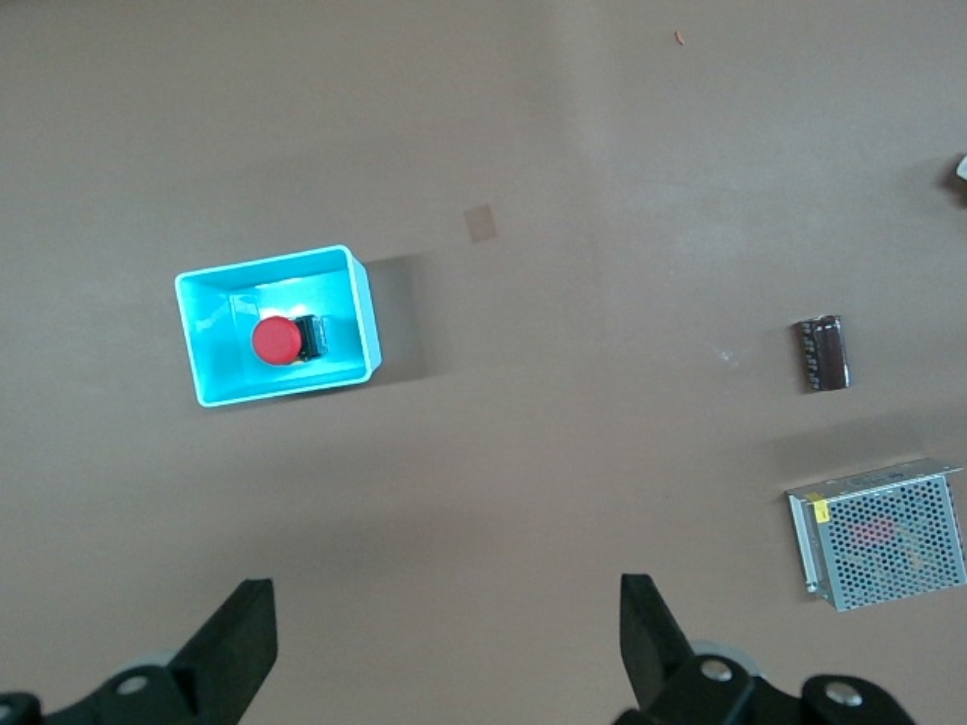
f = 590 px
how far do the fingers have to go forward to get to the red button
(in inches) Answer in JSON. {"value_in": 11.7}
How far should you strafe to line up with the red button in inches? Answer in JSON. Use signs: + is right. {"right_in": -6.1}
